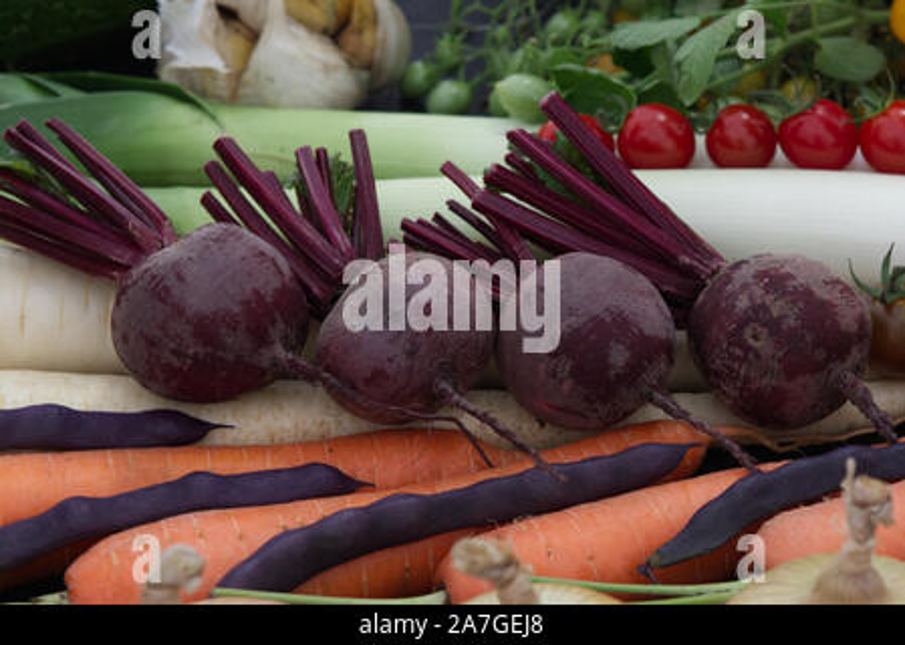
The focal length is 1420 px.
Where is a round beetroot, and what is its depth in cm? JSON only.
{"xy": [210, 317], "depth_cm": 51.7}
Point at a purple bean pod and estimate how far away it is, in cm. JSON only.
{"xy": [448, 512], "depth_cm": 49.5}
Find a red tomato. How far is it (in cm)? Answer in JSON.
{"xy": [819, 138], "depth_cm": 63.6}
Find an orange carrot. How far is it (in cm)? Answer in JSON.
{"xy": [345, 579], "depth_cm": 49.5}
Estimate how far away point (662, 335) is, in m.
0.52
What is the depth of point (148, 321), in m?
0.52
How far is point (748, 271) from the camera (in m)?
0.54
